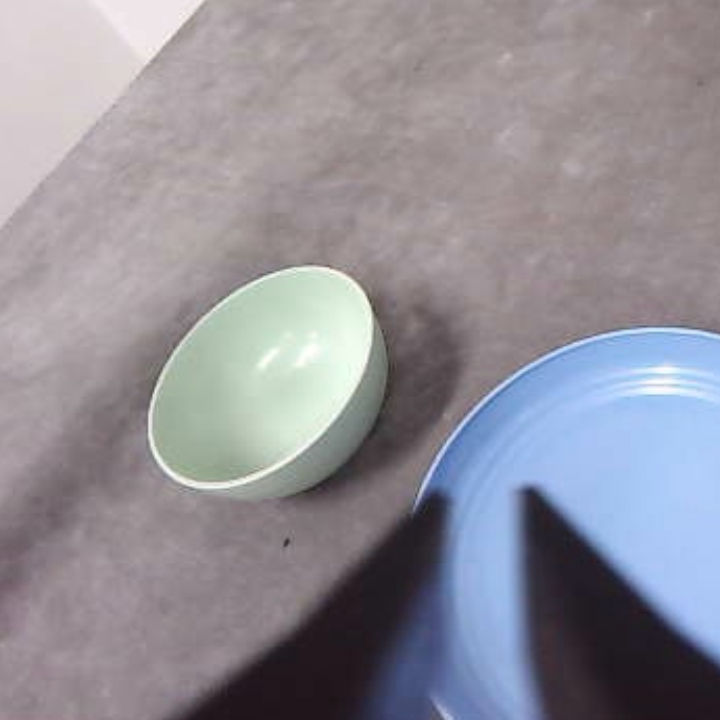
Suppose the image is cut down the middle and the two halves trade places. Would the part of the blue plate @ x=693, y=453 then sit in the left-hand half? yes
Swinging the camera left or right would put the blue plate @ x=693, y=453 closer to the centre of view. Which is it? right
